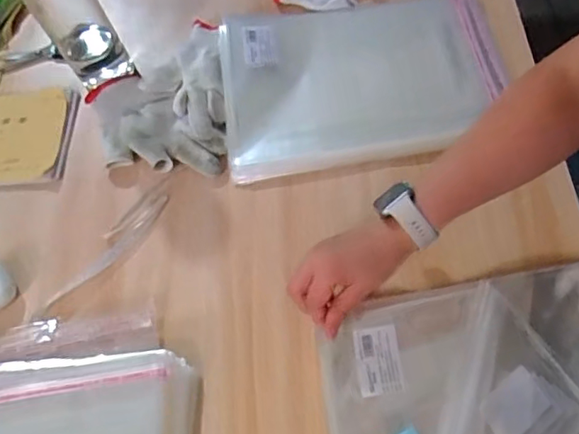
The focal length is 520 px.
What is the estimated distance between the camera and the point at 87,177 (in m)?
0.614

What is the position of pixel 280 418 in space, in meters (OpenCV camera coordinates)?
(-0.007, 0.180, 0.475)

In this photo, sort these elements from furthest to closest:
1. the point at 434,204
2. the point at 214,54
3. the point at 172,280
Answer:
the point at 214,54 > the point at 172,280 > the point at 434,204

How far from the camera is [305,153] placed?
0.587m

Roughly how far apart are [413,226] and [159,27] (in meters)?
0.475

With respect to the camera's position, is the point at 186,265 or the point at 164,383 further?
the point at 186,265

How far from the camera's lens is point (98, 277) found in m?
0.556

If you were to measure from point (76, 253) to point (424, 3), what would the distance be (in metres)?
0.506

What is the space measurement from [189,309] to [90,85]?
31.5 centimetres

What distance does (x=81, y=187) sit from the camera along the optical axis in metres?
0.609

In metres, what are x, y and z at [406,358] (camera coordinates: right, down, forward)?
(0.107, 0.130, 0.474)

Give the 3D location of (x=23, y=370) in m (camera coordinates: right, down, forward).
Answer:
(-0.239, 0.139, 0.503)

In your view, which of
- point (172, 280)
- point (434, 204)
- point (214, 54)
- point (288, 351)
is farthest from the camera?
point (214, 54)

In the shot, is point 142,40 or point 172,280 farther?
point 142,40

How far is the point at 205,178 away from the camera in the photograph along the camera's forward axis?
59.1 cm

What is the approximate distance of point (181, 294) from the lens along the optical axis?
0.535 meters

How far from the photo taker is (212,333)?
513 mm

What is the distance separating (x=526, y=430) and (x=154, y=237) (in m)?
0.402

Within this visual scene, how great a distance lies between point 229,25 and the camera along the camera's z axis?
0.656m

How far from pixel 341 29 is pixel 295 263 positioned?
311mm

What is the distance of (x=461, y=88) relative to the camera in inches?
24.13

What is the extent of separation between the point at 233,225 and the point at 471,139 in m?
0.266

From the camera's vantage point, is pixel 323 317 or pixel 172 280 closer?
pixel 323 317
